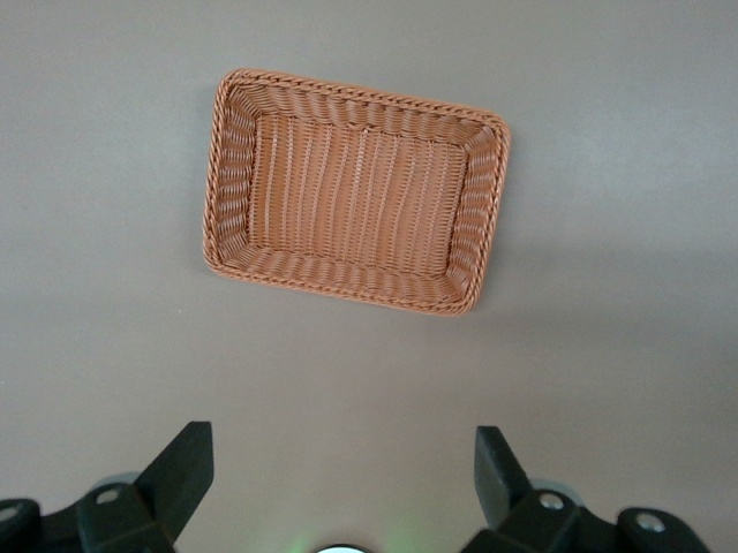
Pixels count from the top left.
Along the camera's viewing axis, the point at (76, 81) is 57 centimetres out.
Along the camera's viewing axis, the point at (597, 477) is 66 centimetres out.
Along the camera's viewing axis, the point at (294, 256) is 59 centimetres out.
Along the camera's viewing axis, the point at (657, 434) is 64 centimetres out.
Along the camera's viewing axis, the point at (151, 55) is 56 centimetres out.
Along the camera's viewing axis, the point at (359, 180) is 58 centimetres out.
